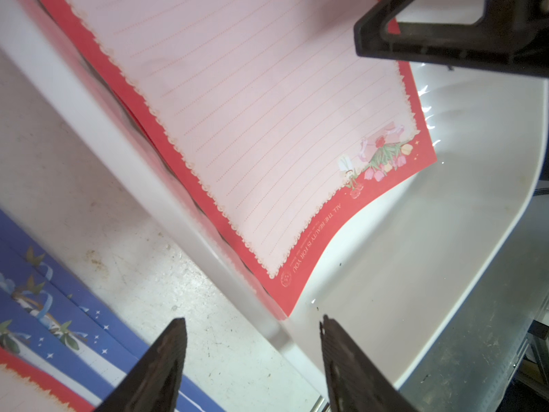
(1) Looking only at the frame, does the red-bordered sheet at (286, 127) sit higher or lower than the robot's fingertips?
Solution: higher
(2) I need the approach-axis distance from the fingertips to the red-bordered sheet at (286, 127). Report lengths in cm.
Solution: 9.7
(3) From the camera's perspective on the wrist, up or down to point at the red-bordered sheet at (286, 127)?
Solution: up
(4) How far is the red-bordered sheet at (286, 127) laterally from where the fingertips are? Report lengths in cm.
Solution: right 2.3
